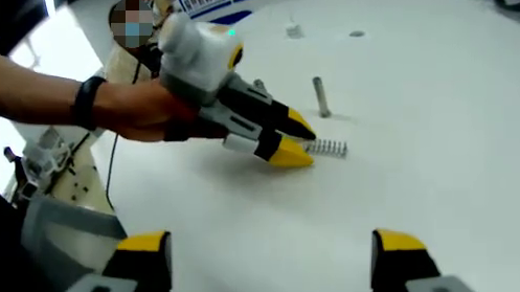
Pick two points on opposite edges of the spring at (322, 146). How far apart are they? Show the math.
Actual size ~ 5.1 cm
Opposite edges: (304, 144), (346, 150)
Apparent size = sqrt((346 - 304)**2 + (150 - 144)**2) = 42 px
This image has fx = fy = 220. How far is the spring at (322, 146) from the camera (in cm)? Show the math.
Depth = focal length * actual size / apparent size = 220 * 5.1 / 42 = 26.7 cm
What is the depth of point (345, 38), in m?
0.467
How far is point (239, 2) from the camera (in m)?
2.561
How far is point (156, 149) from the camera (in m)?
0.393
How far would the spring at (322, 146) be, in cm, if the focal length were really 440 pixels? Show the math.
Depth = focal length * actual size / apparent size = 440 * 5.1 / 42 = 53.4 cm
